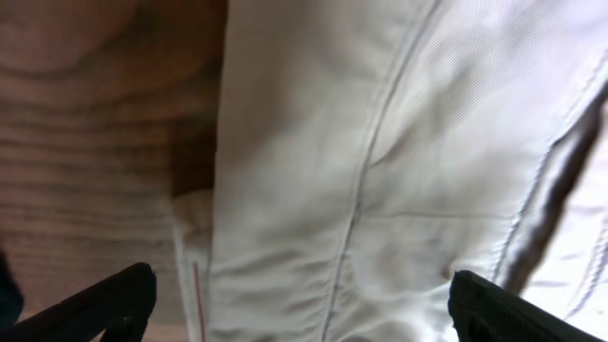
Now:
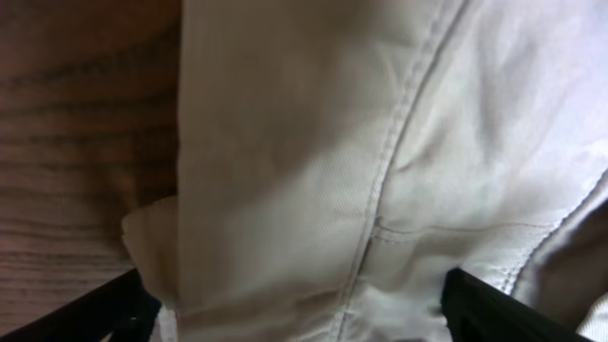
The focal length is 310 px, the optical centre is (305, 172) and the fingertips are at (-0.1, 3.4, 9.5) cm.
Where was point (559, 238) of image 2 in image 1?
[523, 232]
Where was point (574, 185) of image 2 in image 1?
[520, 179]
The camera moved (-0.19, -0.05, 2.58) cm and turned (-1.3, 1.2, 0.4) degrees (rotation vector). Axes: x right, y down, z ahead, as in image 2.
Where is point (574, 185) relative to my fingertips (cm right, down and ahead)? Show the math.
In image 1: (520, 179)
Lens distortion: small
Without the rotation = (520, 179) rotated by (1.3, -1.2, -0.4) degrees = (510, 170)
Parallax in x = 510 - 574 = -64 px
Pixels from centre = 510 - 305 = 205 px
Depth = (focal length * move right - pixels from centre * move ahead) / parallax = (310 * (-0.19) - 205 * 2.58) / (-64) = (-58.9 - 528.9) / (-64) = -587.8 / (-64) = 9.2 cm
Right of the camera = (x - centre x) * depth / focal length = (574 - 305) * 9.2 / 310 = 8.0 cm
Down from the camera = (y - centre y) * depth / focal length = (185 - 172) * 9.2 / 310 = 0.4 cm
Offset = (right, down, depth) - fingertips = (8.0, 0.4, 9.2) - (-0.1, 3.4, 9.5) = (8.1, -3.0, -0.3) cm
Between the fingers? no
